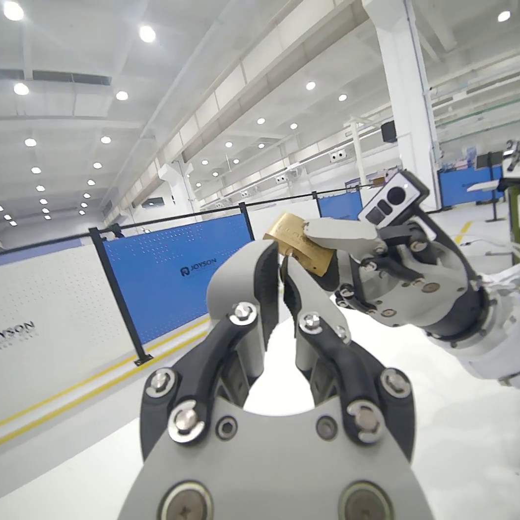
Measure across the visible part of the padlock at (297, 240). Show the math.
Actual span: about 4.5 cm
Opposite edges: (275, 222), (328, 266)
Apparent span = sqrt((328 - 275)^2 + (266 - 222)^2) = 69 px
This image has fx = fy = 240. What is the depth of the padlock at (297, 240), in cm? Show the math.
Distance = focal length * actual span / apparent span = 240 * 4.5 / 69 = 15.7 cm
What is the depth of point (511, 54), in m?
3.572
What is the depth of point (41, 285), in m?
1.543
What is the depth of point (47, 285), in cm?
156.8
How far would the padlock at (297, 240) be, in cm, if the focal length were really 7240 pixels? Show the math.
Distance = focal length * actual span / apparent span = 7240 * 4.5 / 69 = 472.2 cm
